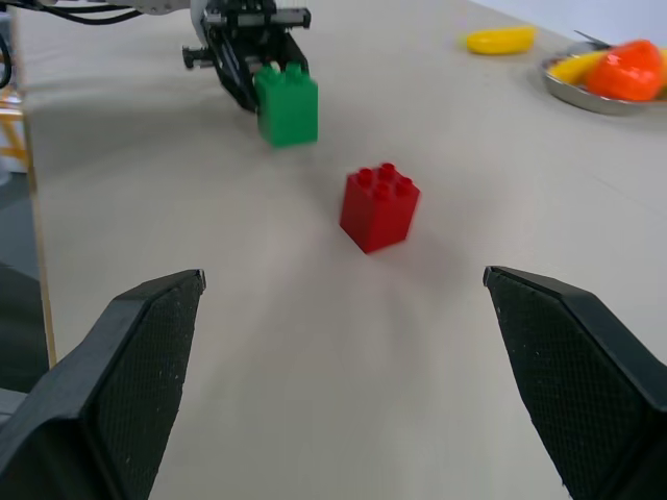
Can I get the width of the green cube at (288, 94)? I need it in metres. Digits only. 0.042
